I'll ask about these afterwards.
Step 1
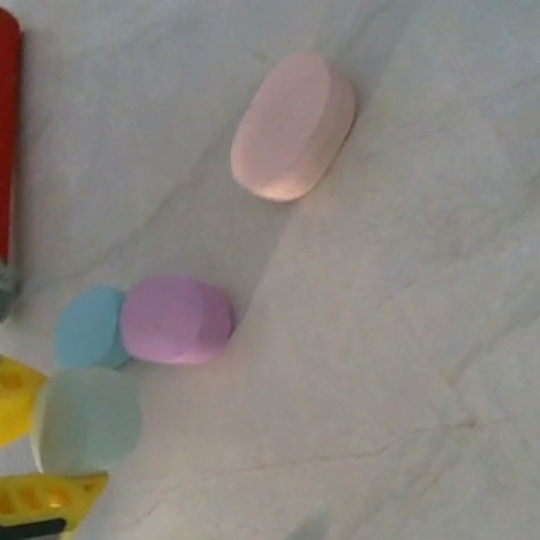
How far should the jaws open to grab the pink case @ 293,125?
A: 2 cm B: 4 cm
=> B
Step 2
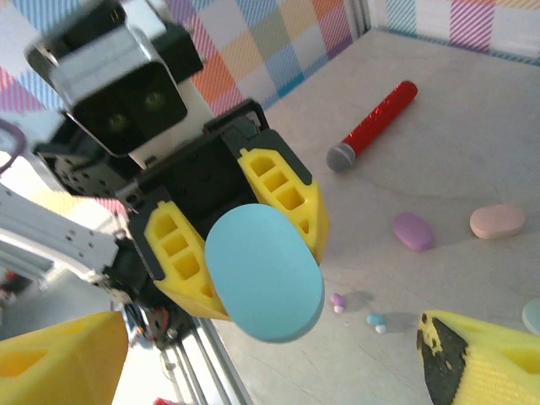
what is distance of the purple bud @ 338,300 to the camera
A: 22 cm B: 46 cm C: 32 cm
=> B
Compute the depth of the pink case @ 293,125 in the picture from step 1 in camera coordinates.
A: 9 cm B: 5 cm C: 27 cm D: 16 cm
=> C
